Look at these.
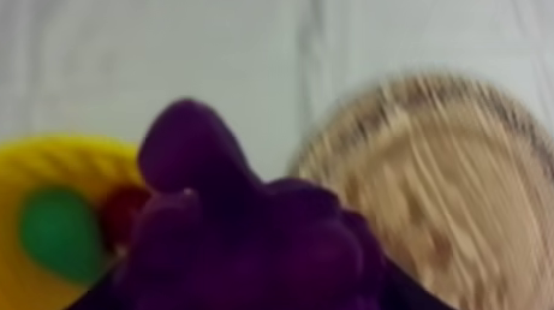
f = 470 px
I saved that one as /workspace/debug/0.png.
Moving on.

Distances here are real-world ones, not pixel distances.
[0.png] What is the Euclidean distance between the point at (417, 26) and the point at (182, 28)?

24.2 cm

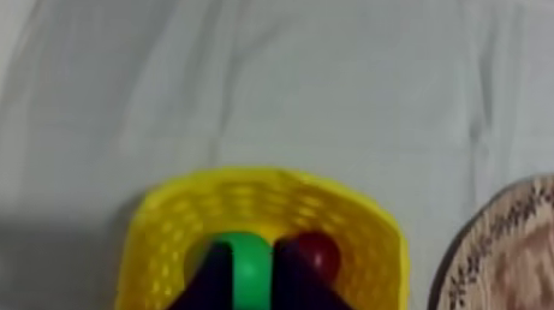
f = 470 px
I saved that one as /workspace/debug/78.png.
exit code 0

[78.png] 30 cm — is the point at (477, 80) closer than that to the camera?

Nope

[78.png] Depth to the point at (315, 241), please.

38.8 cm

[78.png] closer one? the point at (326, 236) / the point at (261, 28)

The point at (326, 236)

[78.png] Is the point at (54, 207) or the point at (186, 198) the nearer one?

The point at (186, 198)

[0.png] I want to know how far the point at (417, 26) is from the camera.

46.1 cm

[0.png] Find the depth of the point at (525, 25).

47.1 cm

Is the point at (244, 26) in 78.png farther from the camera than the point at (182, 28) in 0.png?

Yep

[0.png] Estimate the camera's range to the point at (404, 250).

40.6 cm

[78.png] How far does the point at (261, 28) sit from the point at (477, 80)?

25.9 cm

